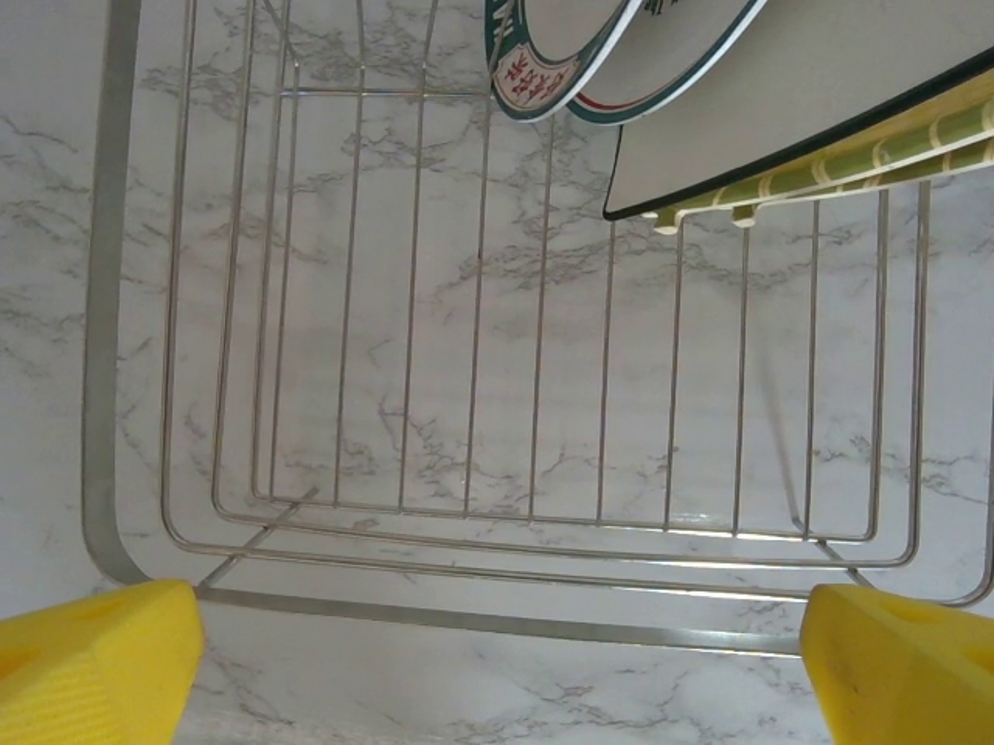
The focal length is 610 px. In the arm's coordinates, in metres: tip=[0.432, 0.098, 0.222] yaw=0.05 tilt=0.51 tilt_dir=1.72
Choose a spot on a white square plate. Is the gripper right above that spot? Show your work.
White square plate: at (777, 132)
Spot straight below the gripper: (526, 486)
Error right in the picture ≈ 0.081 m
Error up in the picture ≈ 0.121 m
Picture right, in the arm's axes = (cos(yaw), sin(yaw)) = (cos(0.05), sin(0.05)) = (0.999, 0.050)
Picture up, in the arm's axes = (-sin(yaw), cos(yaw)) = (-0.050, 0.999)
Move = error right × picture right + error up × picture up = 0.081 × (0.999, 0.050) + 0.121 × (-0.050, 0.999) = (0.075, 0.125) m
Goal = tip + move = (0.432, 0.098) + (0.075, 0.125) = (0.507, 0.223) m
Distance to move = √(0.075² + 0.125²) = 0.146 m
Lined up (within 0.02 m)? 0.146 ≥ 0.02, so no
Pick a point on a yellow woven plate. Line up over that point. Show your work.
Yellow woven plate: at (870, 155)
Spot straight below the gripper: (526, 486)
Error right in the picture ≈ 0.109 m
Error up in the picture ≈ 0.113 m
Picture right, in the arm's axes = (cos(yaw), sin(yaw)) = (cos(0.05), sin(0.05)) = (0.999, 0.050)
Picture up, in the arm's axes = (-sin(yaw), cos(yaw)) = (-0.050, 0.999)
Move = error right × picture right + error up × picture up = 0.109 × (0.999, 0.050) + 0.113 × (-0.050, 0.999) = (0.103, 0.118) m
Goal = tip + move = (0.432, 0.098) + (0.103, 0.118) = (0.535, 0.216) m
Distance to move = √(0.103² + 0.118²) = 0.157 m
Already lined up (within 0.02 m)? 0.157 ≥ 0.02, so no
